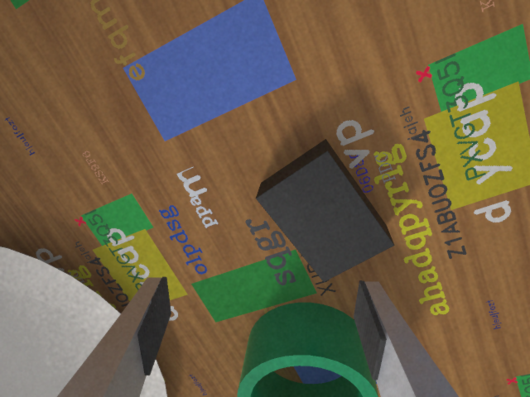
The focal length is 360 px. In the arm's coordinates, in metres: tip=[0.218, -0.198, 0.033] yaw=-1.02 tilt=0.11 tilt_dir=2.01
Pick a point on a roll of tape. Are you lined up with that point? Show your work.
Roll of tape: at (308, 346)
Spot straight below the gripper: (279, 206)
Error right in the image ≈ 0.022 m
Error up in the image ≈ -0.088 m
Image right, in the arm's axes = (cos(yaw), sin(yaw)) = (cos(-1.02), sin(-1.02)) = (0.523, -0.852)
Image up, in the arm's axes = (-sin(yaw), cos(yaw)) = (0.852, 0.523)
Move = error right × image right + error up × image up = 0.022 × (0.523, -0.852) + (-0.088) × (0.852, 0.523) = (-0.063, -0.065) m
New position = tip + move = (0.218, -0.198) + (-0.063, -0.065) = (0.155, -0.263) m
Length of the move = √((-0.063)² + (-0.065)²) = 0.091 m
Lined up (within 0.02 m)? 0.091 ≥ 0.02, so no
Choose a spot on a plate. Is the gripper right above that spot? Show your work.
Plate: at (50, 328)
Spot straight below the gripper: (279, 206)
Error right in the image ≈ -0.189 m
Error up in the image ≈ -0.137 m
Image right, in the arm's axes = (cos(yaw), sin(yaw)) = (cos(-1.02), sin(-1.02)) = (0.523, -0.852)
Image up, in the arm's axes = (-sin(yaw), cos(yaw)) = (0.852, 0.523)
Move = error right × image right + error up × image up = -0.189 × (0.523, -0.852) + (-0.137) × (0.852, 0.523) = (-0.216, 0.089) m
New position = tip + move = (0.218, -0.198) + (-0.216, 0.089) = (0.002, -0.109) m
Length of the move = √((-0.216)² + 0.089²) = 0.234 m
Lined up (within 0.02 m)? 0.234 ≥ 0.02, so no
